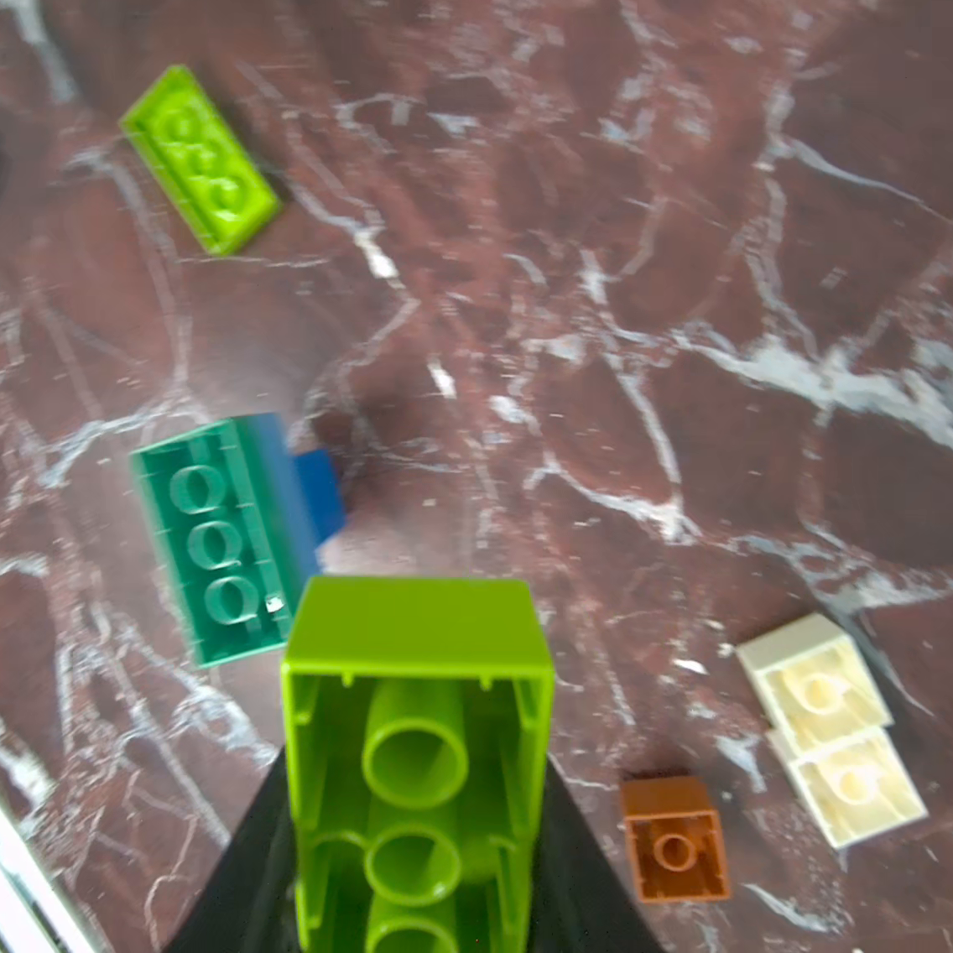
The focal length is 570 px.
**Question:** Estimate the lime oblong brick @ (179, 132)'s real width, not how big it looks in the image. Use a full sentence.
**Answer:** The width of the lime oblong brick @ (179, 132) is 3.5cm.

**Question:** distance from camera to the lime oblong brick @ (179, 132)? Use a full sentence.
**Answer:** Measured from the camera, the lime oblong brick @ (179, 132) is 23.2cm away.

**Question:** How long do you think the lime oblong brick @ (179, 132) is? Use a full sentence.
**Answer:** End to end, the lime oblong brick @ (179, 132) spans about 6.9cm.

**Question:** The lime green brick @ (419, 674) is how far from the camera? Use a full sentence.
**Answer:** In this image, the depth of the lime green brick @ (419, 674) is roughly 6.5cm.

